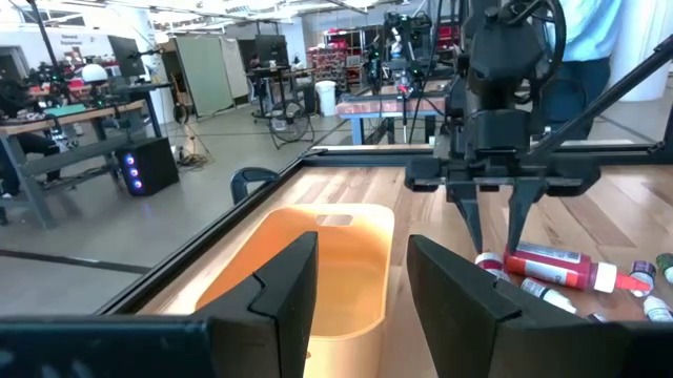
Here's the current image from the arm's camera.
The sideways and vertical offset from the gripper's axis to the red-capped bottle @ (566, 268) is 22 cm to the right and 13 cm down.
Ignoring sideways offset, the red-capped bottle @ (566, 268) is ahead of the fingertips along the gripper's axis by 19 cm.
